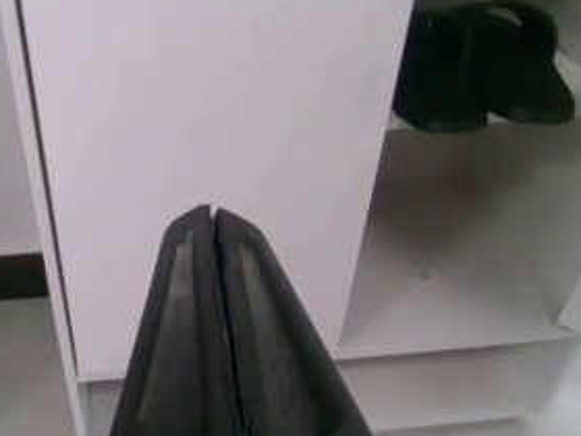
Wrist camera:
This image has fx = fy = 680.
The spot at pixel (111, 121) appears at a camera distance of 476 mm.
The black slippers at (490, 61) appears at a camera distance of 671 mm.
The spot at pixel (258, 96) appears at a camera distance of 492 mm.
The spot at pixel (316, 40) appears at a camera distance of 478 mm.
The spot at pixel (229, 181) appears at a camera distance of 531 mm.
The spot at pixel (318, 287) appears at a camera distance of 623 mm.
